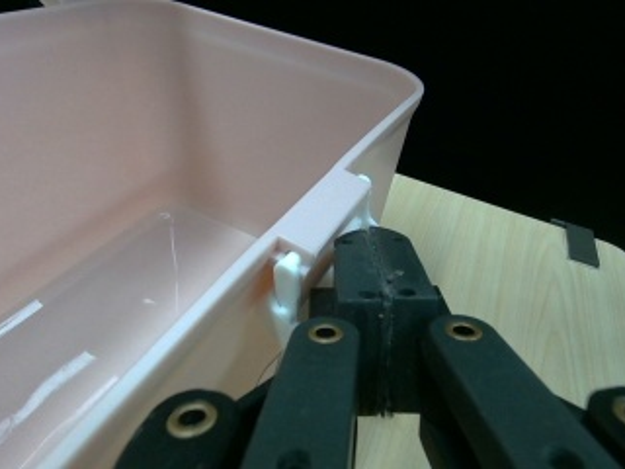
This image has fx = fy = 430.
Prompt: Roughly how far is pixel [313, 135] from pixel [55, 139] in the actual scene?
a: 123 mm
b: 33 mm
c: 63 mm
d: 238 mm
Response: a

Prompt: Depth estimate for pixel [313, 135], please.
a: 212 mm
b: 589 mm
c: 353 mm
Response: a

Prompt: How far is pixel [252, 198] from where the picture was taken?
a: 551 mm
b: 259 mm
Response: b

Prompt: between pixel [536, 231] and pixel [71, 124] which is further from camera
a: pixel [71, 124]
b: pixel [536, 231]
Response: b

